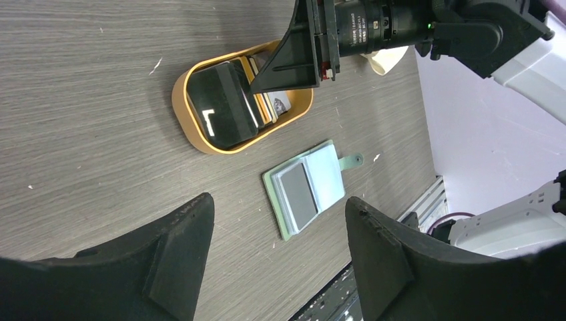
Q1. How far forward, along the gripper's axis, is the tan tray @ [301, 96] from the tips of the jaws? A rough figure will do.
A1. 0.25 m

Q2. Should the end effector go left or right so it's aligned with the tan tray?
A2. right

